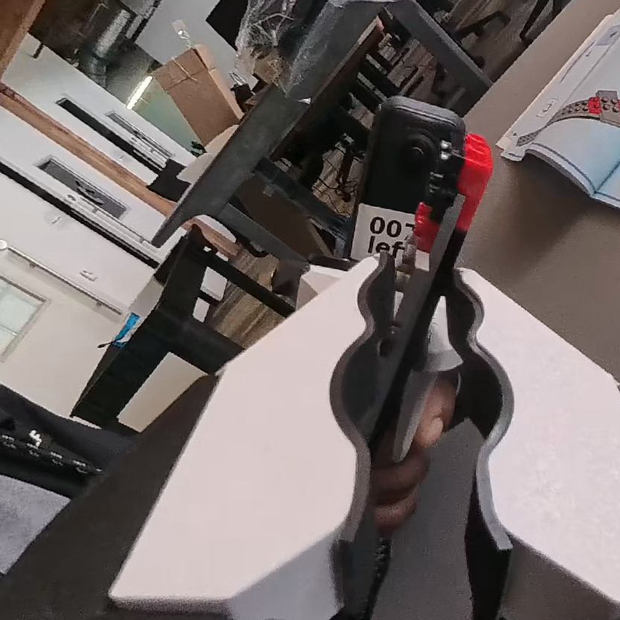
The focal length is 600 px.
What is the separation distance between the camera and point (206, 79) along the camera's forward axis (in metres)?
2.625

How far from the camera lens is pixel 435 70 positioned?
444.0 centimetres

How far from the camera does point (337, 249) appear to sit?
2779 mm

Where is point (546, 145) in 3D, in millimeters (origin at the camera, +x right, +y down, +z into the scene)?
(128, -89, 304)

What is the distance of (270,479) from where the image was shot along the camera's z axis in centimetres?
8.0

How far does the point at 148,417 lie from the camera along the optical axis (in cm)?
442.1

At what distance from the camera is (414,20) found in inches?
66.77

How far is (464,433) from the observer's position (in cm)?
29.0

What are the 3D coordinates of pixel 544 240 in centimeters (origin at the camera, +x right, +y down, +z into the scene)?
(13.5, -4.0, 32.3)

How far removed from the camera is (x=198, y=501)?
0.078 m

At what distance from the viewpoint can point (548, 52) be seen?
0.478 metres
